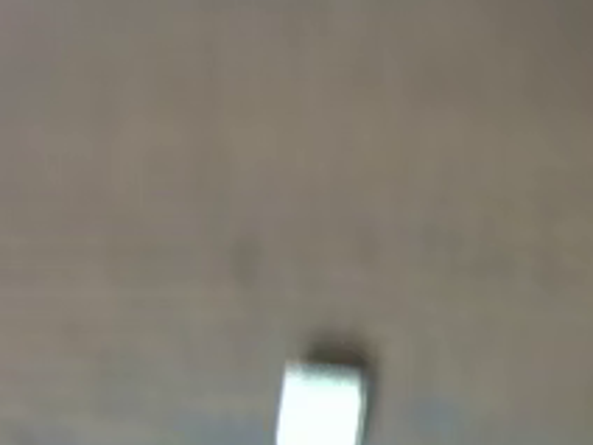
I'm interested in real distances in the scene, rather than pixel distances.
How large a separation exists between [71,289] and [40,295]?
1.3cm

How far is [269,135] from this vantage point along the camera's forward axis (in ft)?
1.369

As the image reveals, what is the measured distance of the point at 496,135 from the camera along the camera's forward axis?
399 millimetres

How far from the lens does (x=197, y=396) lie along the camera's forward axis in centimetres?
40.2

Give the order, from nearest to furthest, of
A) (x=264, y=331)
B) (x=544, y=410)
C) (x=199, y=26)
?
(x=544, y=410), (x=264, y=331), (x=199, y=26)

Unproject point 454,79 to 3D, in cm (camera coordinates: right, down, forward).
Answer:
(7.0, -6.4, 40.7)

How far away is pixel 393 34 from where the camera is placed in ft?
1.365

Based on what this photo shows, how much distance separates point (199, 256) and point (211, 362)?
0.046 m

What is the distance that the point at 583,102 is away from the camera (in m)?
0.395

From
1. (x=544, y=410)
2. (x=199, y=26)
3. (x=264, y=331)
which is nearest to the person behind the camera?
(x=544, y=410)

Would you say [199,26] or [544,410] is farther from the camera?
[199,26]

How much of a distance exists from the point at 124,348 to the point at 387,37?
6.91 inches

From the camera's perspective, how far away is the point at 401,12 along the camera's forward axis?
16.44 inches

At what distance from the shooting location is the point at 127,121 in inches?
16.91

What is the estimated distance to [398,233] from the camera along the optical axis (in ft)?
1.310

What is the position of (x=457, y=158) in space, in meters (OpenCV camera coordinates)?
(0.071, -0.029, 0.401)

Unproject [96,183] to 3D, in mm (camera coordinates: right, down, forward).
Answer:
(-81, -16, 427)

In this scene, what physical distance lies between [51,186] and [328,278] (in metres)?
0.124

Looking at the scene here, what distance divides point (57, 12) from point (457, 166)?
186 millimetres

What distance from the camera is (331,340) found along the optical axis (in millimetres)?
396

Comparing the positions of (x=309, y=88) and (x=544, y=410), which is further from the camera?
(x=309, y=88)

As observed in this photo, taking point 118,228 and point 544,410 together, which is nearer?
point 544,410

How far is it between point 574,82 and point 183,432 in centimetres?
22.7
